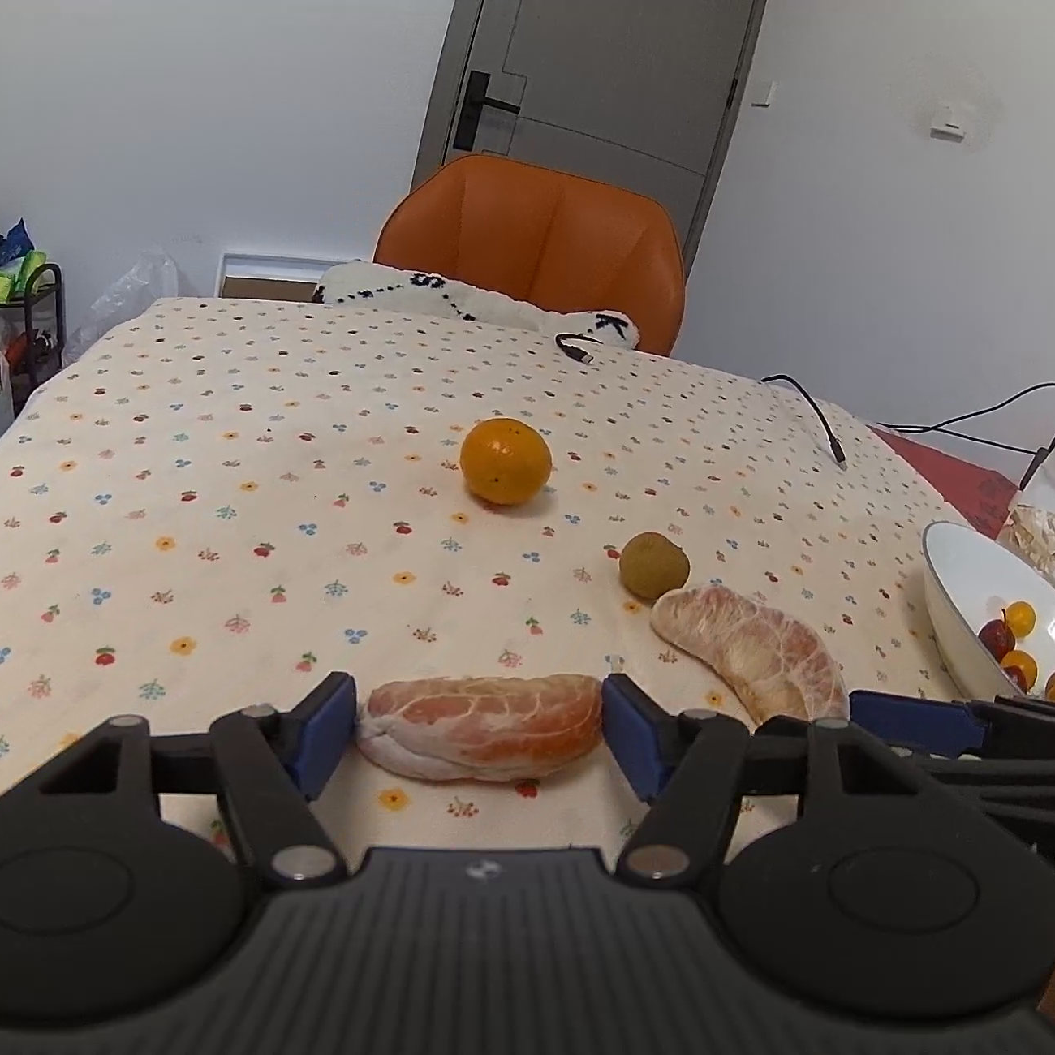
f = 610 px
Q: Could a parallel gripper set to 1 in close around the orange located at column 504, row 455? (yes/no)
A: No.
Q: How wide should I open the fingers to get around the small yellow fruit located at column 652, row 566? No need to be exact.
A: Edge to edge, the small yellow fruit located at column 652, row 566 spans 1 in.
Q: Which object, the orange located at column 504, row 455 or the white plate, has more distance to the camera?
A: Measured from the camera, the farther of the orange located at column 504, row 455 and the white plate is the white plate.
